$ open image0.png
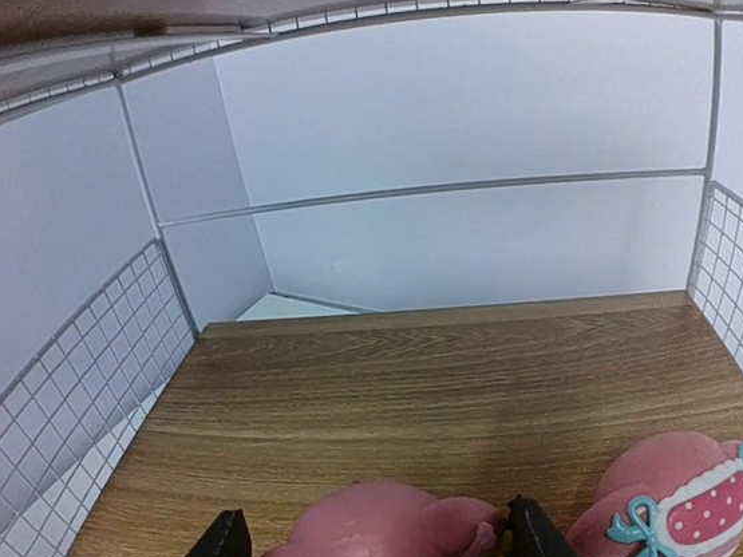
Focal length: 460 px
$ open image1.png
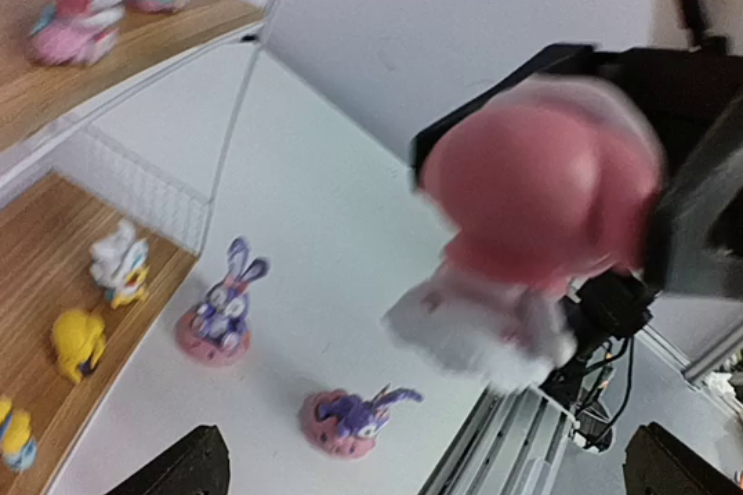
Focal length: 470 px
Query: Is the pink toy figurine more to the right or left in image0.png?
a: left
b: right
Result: b
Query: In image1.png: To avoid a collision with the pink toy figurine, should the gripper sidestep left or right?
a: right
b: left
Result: b
